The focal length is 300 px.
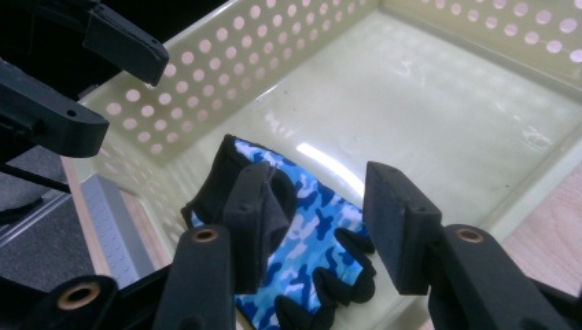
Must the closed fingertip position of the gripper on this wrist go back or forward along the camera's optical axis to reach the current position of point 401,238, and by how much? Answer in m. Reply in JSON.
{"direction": "back", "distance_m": 0.040}

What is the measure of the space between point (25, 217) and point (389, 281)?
1466mm

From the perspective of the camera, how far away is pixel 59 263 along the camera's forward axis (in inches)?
41.32

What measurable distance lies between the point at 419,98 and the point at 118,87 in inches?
8.40

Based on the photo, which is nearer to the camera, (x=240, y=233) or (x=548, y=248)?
(x=240, y=233)

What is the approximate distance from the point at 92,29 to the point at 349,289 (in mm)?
188

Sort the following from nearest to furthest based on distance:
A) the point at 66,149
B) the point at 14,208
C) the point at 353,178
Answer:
1. the point at 66,149
2. the point at 353,178
3. the point at 14,208

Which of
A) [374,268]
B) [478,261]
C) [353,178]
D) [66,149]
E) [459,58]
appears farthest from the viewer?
[459,58]

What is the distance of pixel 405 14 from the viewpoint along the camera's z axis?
0.897 feet

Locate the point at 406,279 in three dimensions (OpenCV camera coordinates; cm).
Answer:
(2.9, 2.9, 7.4)

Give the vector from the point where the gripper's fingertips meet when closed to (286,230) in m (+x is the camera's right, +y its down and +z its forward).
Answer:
(-0.011, 0.030, 0.057)

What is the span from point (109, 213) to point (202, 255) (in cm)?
10.2

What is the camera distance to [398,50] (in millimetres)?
258

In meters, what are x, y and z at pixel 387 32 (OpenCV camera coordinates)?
(0.089, -0.121, 0.272)

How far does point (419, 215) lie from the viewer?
0.225 ft

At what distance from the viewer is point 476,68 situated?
23.1 cm

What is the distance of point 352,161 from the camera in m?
0.215

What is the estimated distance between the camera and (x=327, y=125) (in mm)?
235

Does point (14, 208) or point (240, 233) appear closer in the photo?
point (240, 233)

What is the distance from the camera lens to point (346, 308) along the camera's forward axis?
169 millimetres

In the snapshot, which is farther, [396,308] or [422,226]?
[396,308]

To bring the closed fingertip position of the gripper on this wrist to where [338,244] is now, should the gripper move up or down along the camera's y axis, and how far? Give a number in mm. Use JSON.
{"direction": "down", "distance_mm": 37}

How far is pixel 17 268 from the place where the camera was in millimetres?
1078

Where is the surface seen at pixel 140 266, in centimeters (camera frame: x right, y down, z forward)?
(-6.3, 4.3, 12.5)

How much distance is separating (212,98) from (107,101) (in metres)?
0.074

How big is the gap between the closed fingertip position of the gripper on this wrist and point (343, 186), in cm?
9.9

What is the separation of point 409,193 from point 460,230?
14 mm
